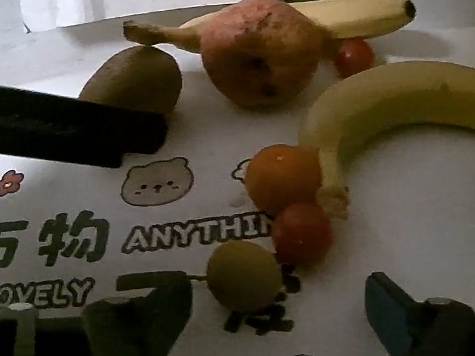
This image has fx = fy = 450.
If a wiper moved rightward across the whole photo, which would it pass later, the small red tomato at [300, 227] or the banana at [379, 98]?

the banana

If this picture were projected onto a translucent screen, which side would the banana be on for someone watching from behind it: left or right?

left

